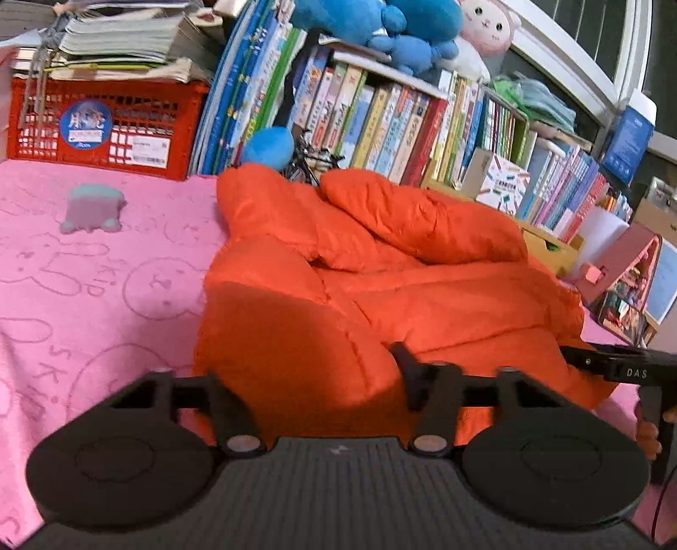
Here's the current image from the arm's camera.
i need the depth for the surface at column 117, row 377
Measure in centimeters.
Close to 12.7 cm.
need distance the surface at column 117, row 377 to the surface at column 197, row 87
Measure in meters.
My estimate is 0.359 m.
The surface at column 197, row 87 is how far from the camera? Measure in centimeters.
Depth: 32.7 cm.
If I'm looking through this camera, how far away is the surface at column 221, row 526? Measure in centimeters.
Around 3.7 cm.
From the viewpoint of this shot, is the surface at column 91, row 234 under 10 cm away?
no
